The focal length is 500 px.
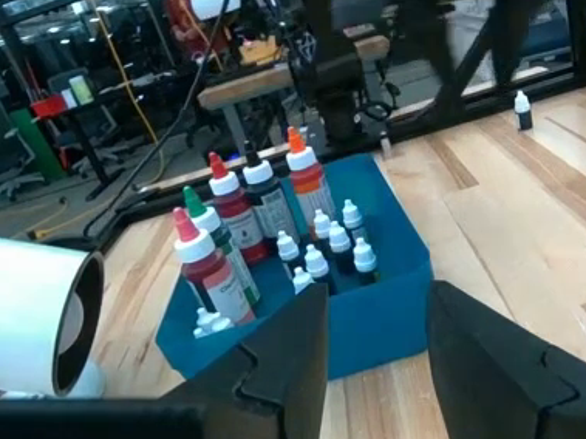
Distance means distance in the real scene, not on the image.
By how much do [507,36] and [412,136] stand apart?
417 mm

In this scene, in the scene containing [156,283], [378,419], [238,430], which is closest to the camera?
[238,430]

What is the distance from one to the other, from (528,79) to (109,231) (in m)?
0.670

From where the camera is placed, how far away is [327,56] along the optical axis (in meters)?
0.656

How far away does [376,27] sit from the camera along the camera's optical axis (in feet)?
1.057

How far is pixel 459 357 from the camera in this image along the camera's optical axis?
0.265ft

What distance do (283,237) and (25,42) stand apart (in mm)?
4155

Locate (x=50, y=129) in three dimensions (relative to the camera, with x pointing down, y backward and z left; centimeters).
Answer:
(-66.2, -380.8, 176.7)

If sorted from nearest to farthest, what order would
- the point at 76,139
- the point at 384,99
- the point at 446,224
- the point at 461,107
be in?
the point at 446,224 < the point at 461,107 < the point at 384,99 < the point at 76,139

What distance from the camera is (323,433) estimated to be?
30.6cm

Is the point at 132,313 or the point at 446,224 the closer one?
the point at 446,224

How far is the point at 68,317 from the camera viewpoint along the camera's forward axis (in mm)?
378

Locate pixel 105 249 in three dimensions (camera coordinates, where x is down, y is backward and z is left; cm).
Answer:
(4.3, -73.8, 26.5)

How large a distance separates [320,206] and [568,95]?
0.443m

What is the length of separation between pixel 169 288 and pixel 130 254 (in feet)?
0.522

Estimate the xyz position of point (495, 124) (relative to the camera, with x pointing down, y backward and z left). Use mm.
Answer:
(-131, -667, -279)

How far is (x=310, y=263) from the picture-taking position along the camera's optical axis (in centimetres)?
40.5

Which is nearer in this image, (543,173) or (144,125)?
(543,173)

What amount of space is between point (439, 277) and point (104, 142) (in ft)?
12.491

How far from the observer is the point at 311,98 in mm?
694

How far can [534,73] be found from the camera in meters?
0.749

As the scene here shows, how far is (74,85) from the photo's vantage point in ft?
11.609

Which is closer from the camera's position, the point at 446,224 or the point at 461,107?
the point at 446,224
